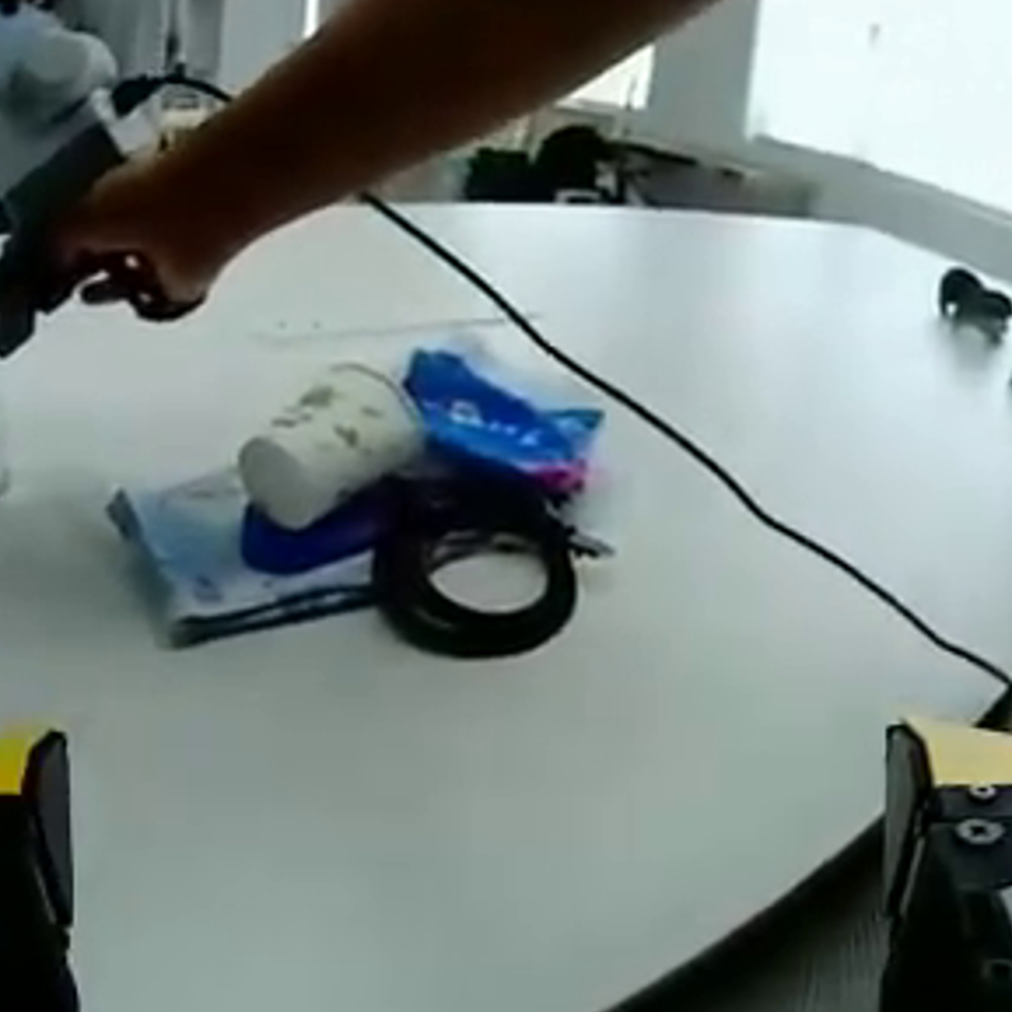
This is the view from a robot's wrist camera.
1. After rotating the frame by 180°, which direction from the blue packet at pixel (506, 414), left or right, would you look to find the paper cup?
Right.
2. Seen through the front of a slide of this image, which side holds the paper cup, left or right?
Left.
